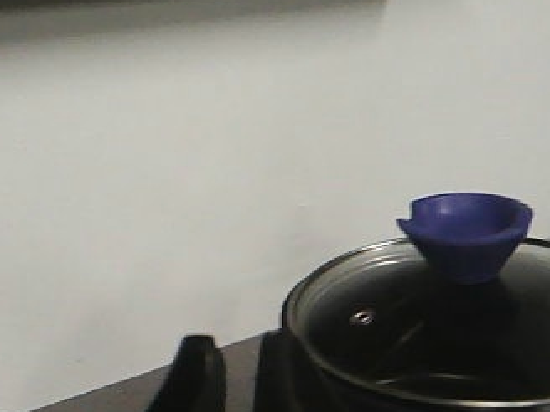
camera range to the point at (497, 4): 70 cm
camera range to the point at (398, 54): 66 cm
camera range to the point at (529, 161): 78 cm
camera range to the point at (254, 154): 62 cm
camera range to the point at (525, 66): 74 cm
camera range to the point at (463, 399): 31 cm
